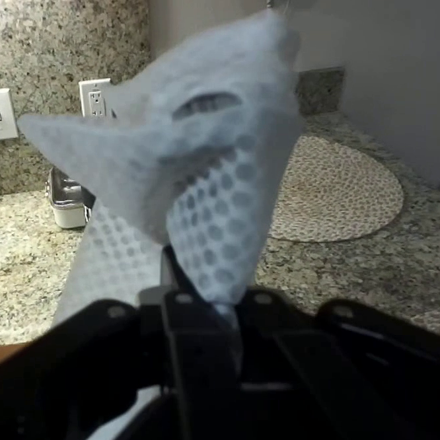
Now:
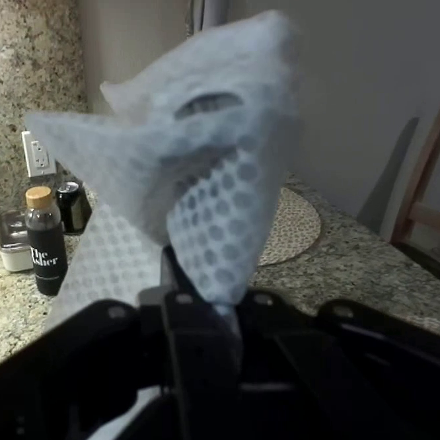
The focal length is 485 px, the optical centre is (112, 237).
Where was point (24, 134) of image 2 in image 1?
[82, 84]
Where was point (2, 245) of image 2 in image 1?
[54, 200]
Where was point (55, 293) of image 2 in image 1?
hidden
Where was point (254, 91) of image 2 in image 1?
moved
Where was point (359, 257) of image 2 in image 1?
out of view
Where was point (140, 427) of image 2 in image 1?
on the gripper
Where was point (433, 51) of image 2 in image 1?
out of view
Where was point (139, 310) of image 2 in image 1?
on the gripper
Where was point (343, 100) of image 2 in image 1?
out of view
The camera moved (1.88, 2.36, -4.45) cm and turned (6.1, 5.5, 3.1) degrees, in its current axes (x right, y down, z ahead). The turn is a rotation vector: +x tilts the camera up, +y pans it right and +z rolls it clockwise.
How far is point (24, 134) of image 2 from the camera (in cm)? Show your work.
In image 1: (82, 84)
Lens distortion: small
Corrected for the turn = (82, 84) rotated by (-6.1, -5.5, -3.1) degrees = (30, 141)
Disparity in y = 141 - 134 = 7 px, too small to triangulate
Depth ≈ 114.3 cm
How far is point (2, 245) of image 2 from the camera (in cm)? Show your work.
In image 1: (54, 200)
Lens distortion: small
Corrected for the turn = (54, 200) rotated by (-6.1, -5.5, -3.1) degrees = (6, 256)
Disparity in y = 256 - 245 = 11 px
Pixels from centre = 256 - 237 = 19 px
Depth = (focal length · move down - pixels from centre · move ahead) / disparity = (485 · 2.36 - 19 · (-4.45)) / 11 = (1144.6 - (-84.55)) / 11 = 1229.15 / 11 = 111.7 cm
